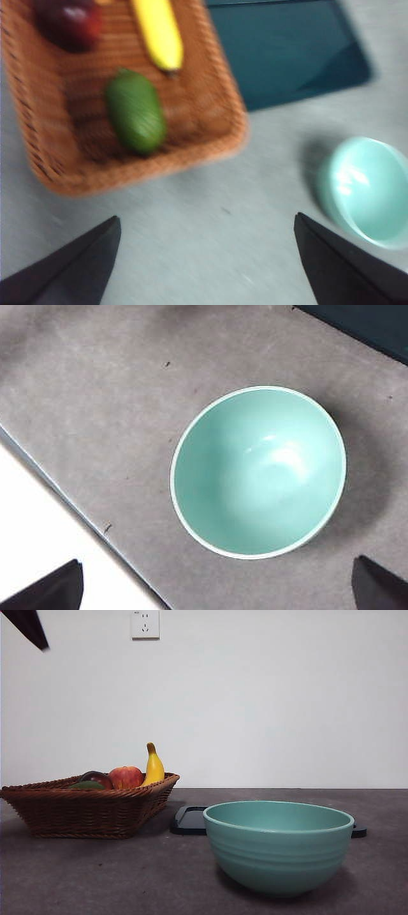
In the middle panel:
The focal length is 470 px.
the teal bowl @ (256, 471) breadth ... 11.7 centimetres
